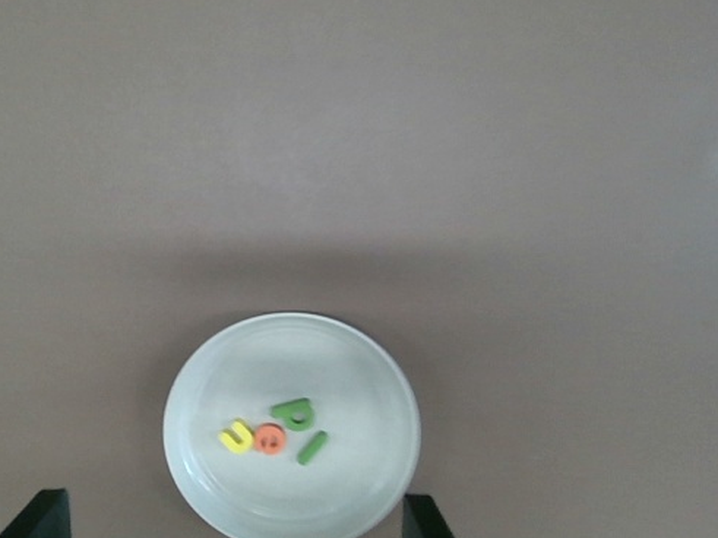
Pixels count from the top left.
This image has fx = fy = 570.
**What's the z-distance of the plate at (272, 502) from the camera? A rough figure will do. Don't use digits.**
forty-seven centimetres

